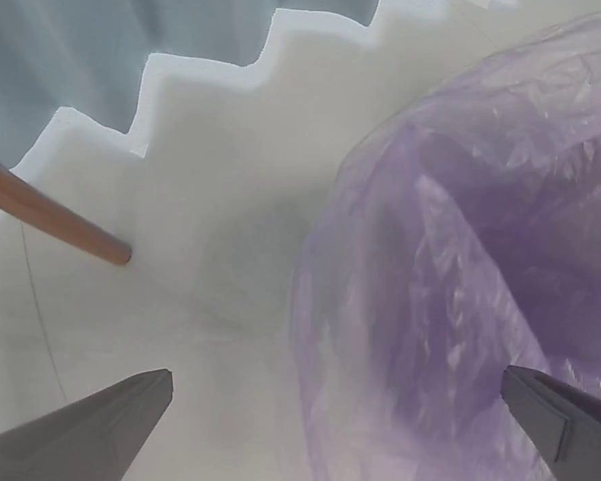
Query: Tell me which of the spot at (284, 13) and the spot at (198, 298) sits nearer to the lens. Answer in a sentence.
Result: Of the spot at (284, 13) and the spot at (198, 298), the camera is closer to the spot at (198, 298).
Query: Range to the spot at (165, 70) (cm)? Answer in a sentence.
Result: The distance between the camera and the spot at (165, 70) comes out to 46.8 cm.
Query: What's the distance from my viewpoint to the spot at (212, 81) (cm)? Answer in a sentence.
Result: The picture puts the spot at (212, 81) at a depth of 46.5 cm.
